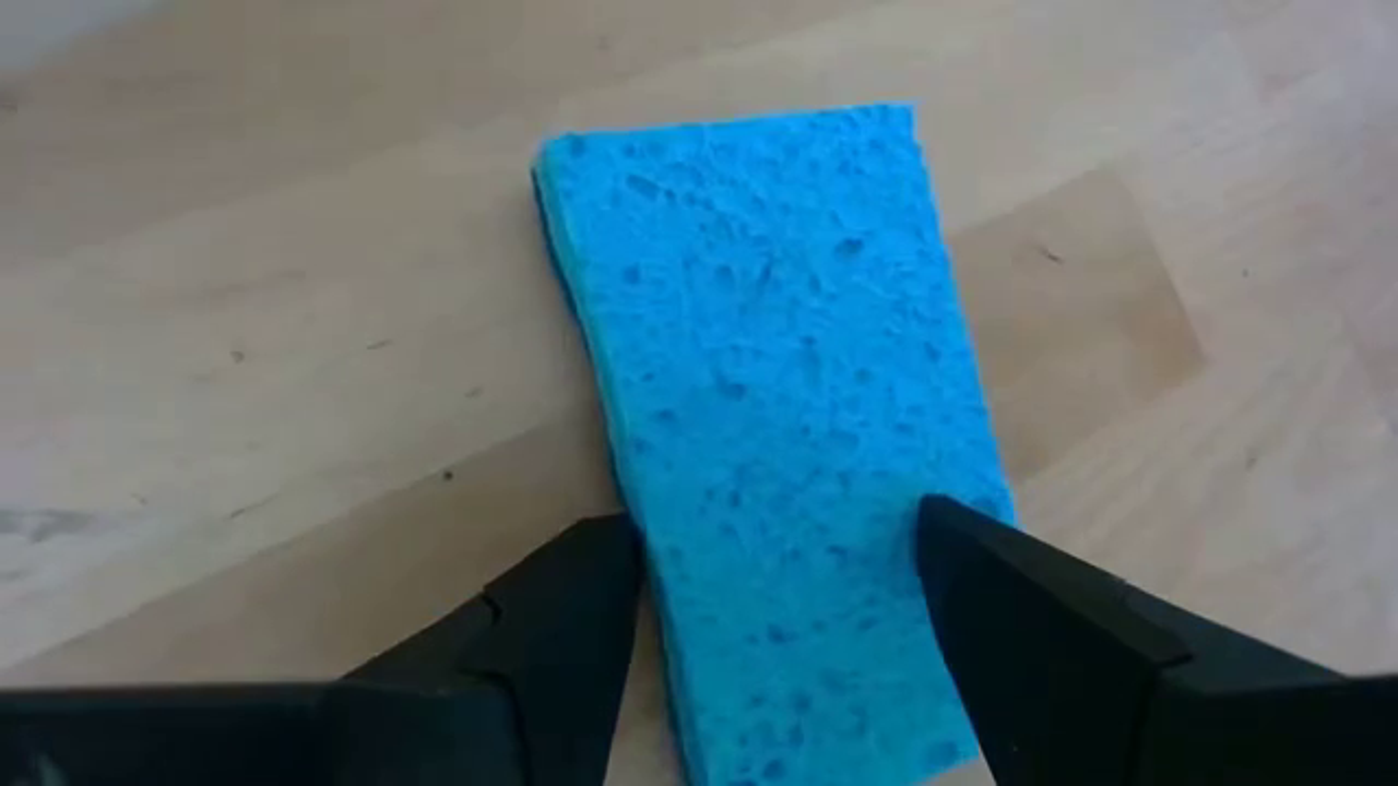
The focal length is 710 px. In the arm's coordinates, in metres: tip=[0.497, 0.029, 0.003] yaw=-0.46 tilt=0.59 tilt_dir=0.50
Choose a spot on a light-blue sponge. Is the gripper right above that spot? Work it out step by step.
Light-blue sponge: pixel (750, 254)
Spot straight below the gripper: (770, 523)
Error right in the picture ~ -0.009 m
Error up in the picture ~ 0.037 m
Picture right, in the arm's axes = (cos(yaw), sin(yaw)) = (cos(-0.46), sin(-0.46)) = (0.896, -0.444)
Picture up, in the arm's axes = (-sin(yaw), cos(yaw)) = (0.444, 0.896)
Move = error right * picture right + error up * picture up = -0.009 * (0.896, -0.444) + 0.037 * (0.444, 0.896) = (0.008, 0.037) m
New position = tip + move = (0.497, 0.029) + (0.008, 0.037) = (0.505, 0.066) m
Length of the move = sqrt(0.008**2 + 0.037**2) = 0.038 m
Lined up (within 0.02 m)? 0.038 >= 0.02, so no
